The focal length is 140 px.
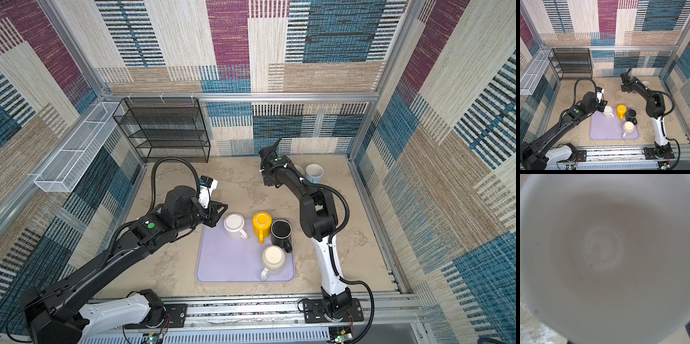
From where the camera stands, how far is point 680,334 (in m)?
0.184

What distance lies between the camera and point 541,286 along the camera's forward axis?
6.1 centimetres

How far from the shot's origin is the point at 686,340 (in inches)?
7.29

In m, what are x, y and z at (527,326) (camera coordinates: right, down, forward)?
(-0.084, 0.068, 0.165)

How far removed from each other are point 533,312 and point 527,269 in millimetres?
15

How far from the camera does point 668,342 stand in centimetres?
18.3

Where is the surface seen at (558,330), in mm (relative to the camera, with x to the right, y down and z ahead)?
(-17, 24, 56)

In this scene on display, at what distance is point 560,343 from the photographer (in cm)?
16.9

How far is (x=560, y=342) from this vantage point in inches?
6.65

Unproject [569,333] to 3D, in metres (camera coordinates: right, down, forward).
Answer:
(-0.013, 0.026, 0.057)

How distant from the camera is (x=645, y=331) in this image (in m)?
0.064

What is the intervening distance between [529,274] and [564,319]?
22 millimetres

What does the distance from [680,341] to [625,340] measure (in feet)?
0.533

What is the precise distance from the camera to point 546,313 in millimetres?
57

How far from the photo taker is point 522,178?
157mm
